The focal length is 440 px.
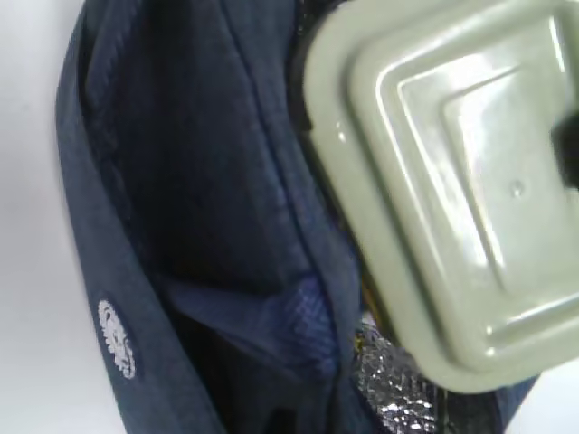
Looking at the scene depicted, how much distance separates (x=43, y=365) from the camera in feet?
0.824

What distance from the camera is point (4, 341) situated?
0.247 m

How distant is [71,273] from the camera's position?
0.870 ft

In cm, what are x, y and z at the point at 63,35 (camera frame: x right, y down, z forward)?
(-14.5, -10.7, 28.8)

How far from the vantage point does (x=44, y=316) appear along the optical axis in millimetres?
256

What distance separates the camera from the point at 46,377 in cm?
25.0

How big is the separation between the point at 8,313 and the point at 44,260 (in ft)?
0.109

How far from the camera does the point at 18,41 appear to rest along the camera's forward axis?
282mm

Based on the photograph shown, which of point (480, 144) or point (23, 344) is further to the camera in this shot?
point (23, 344)

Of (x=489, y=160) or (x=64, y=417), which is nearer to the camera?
(x=489, y=160)

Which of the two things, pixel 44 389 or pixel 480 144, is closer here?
pixel 480 144

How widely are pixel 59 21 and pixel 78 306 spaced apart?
0.595 ft

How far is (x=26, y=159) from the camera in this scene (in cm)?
27.0

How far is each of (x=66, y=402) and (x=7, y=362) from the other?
3.9 centimetres

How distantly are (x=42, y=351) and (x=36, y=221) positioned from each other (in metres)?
0.075

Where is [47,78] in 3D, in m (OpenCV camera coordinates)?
(-0.152, -0.078, 0.281)

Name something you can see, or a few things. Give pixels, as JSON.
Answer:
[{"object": "box lid", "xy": [452, 181]}]

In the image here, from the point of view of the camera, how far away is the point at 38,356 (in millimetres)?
251
